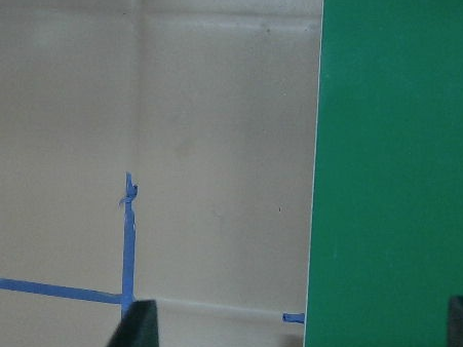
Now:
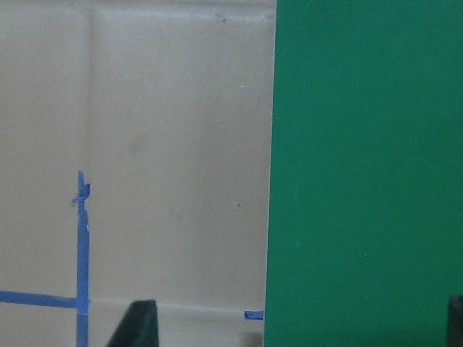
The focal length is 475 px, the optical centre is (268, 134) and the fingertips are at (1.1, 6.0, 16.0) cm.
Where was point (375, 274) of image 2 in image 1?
[414, 281]
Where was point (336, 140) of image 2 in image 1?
[379, 146]
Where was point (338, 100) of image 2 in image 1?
[382, 107]
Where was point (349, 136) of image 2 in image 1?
[392, 142]
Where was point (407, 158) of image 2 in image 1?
[448, 167]
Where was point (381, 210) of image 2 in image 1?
[422, 218]
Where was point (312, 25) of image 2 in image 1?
[357, 34]
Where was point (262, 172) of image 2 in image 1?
[303, 178]
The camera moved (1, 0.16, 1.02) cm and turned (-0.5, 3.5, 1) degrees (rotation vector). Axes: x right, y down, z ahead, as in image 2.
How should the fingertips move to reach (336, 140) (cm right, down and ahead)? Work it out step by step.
Match in image 1: (379, 146)
Lens distortion: small
With the camera's turn undone = (379, 146) rotated by (0.5, -3.5, -1) degrees = (349, 140)
Parallax in x = 349 - 336 = 13 px
Pixels from centre = 349 - 268 = 81 px
Depth = (focal length · move right - pixels from centre · move ahead) / parallax = (475 · 1 - 81 · 1.02) / 13 = (475 - 82.62) / 13 = 392.38 / 13 = 30.2 cm
Right of the camera = (x - centre x) · depth / focal length = (336 - 268) · 30.2 / 475 = 4.3 cm
Down from the camera = (y - centre y) · depth / focal length = (140 - 134) · 30.2 / 475 = 0.4 cm
From the fingertips = (right, down, depth) - fingertips = (4.3, 0.4, 30.2) - (1.1, 6.0, 16.0) = (3.2, -5.6, 14.2) cm
Between the fingers? no
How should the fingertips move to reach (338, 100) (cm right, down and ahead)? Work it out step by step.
Match in image 1: (382, 107)
Lens distortion: small, but the shift is too small to rely on once the turn is undone
Depth ≈ 29.7 cm
Right of the camera = (x - centre x) · depth / focal length = (338 - 268) · 29.7 / 475 = 4.4 cm
Down from the camera = (y - centre y) · depth / focal length = (100 - 134) · 29.7 / 475 = -2.1 cm
From the fingertips = (right, down, depth) - fingertips = (4.4, -2.1, 29.7) - (1.1, 6.0, 16.0) = (3.3, -8.1, 13.7) cm
Between the fingers? no
